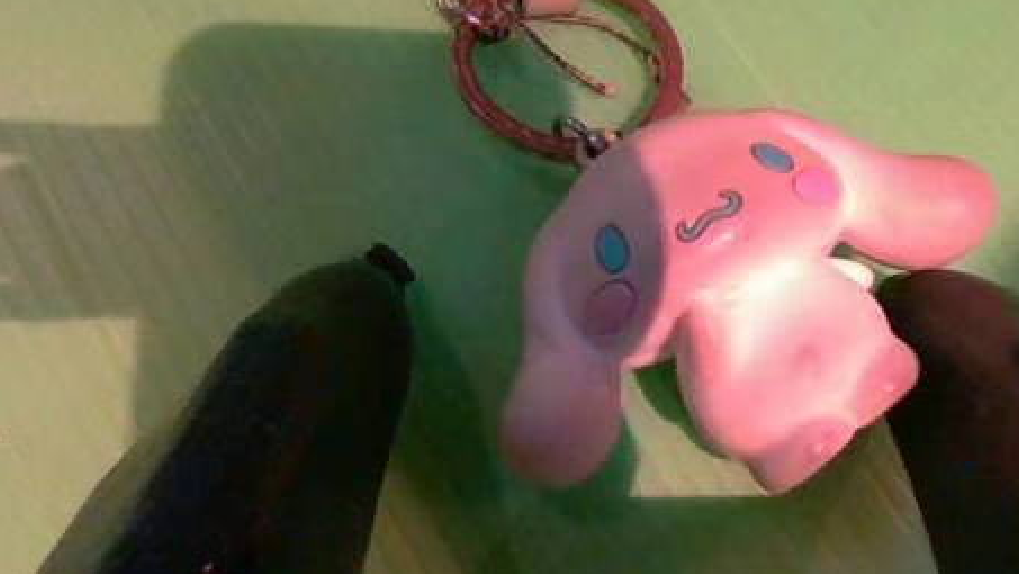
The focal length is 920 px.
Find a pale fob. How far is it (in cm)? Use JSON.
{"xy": [687, 253], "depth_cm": 8.8}
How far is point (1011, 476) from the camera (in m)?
0.07
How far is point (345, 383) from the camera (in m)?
0.08
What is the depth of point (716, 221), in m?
0.09
